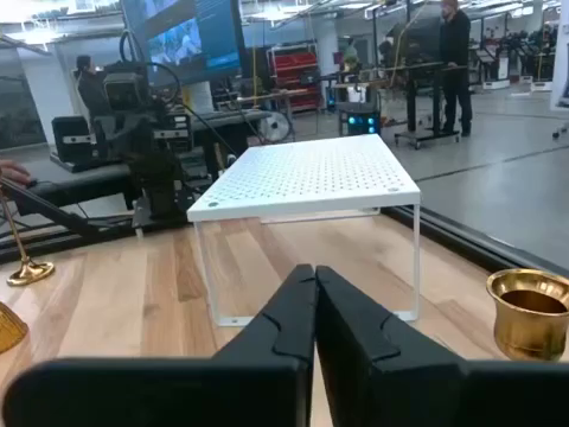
Operator: Which of the surface at 552,69 or the surface at 347,329 is the shorter distance from the camera?
Robot: Should be the surface at 347,329.
Operator: In this photo, does the surface at 139,178 lie less than 0.46m from the point the shot was taken from?
Robot: No
Operator: What is the depth value of the surface at 0,70 (metres)? Roughly is fine.
Robot: The camera is 3.8m from the surface at 0,70.
Operator: How far do you reckon the surface at 552,69 is from the surface at 19,63 (metres)? Roughly is fine.
Robot: The distance is about 6.4m.
